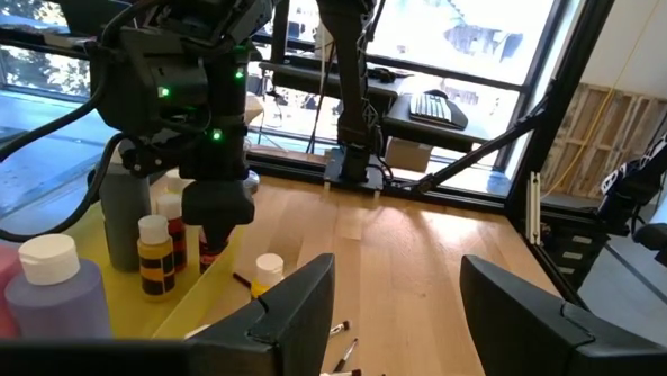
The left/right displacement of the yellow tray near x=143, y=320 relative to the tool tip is 0.249 m left.
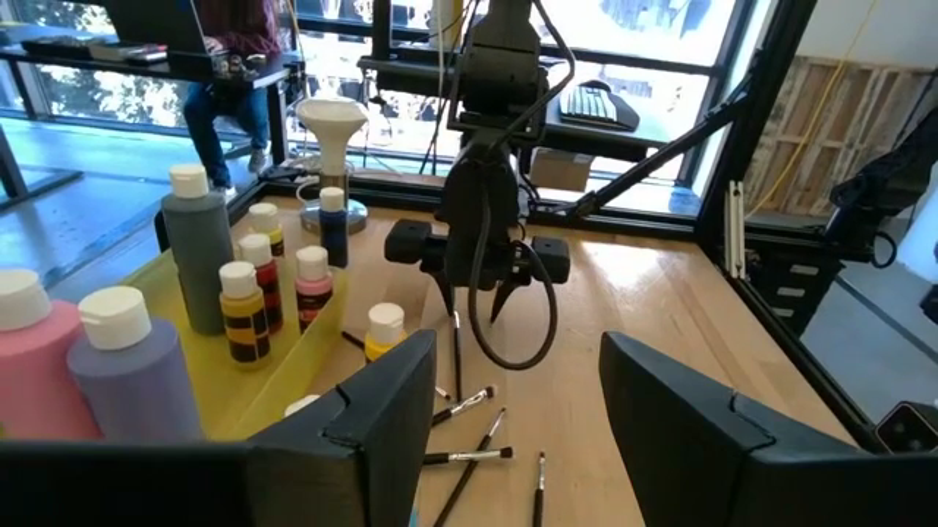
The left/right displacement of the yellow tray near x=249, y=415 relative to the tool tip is 0.158 m left.
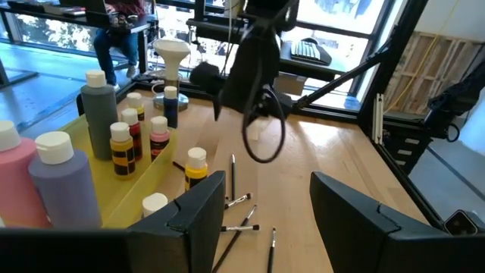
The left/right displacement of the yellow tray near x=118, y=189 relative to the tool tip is 0.222 m left.
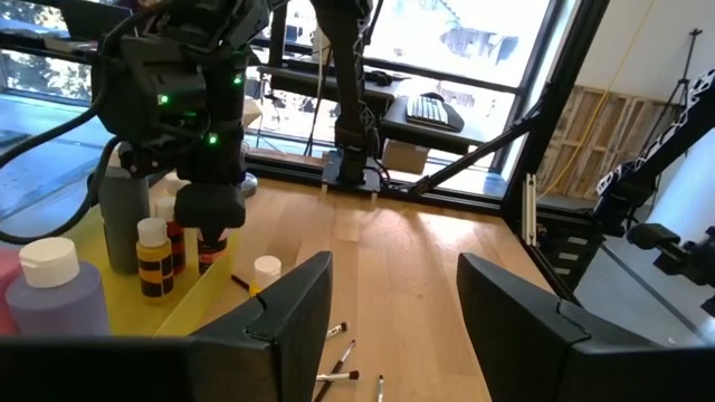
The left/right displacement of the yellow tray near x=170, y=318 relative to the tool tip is 0.183 m left.
